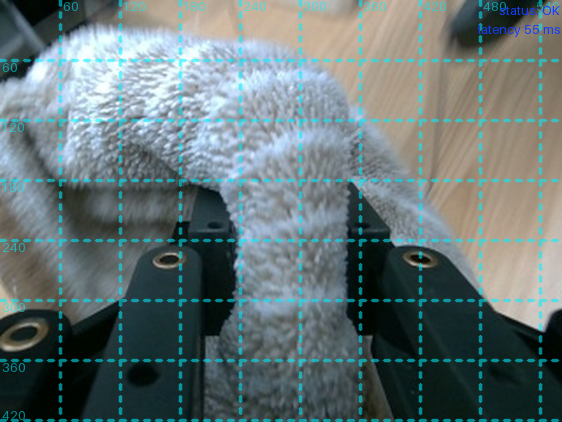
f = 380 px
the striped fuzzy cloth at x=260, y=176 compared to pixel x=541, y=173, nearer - The striped fuzzy cloth at x=260, y=176
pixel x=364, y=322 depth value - 3 in
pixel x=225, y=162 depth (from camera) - 3 in
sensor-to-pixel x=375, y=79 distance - 11 in
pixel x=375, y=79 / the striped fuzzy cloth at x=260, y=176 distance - 9 in
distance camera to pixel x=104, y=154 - 4 in
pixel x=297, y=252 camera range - 3 in
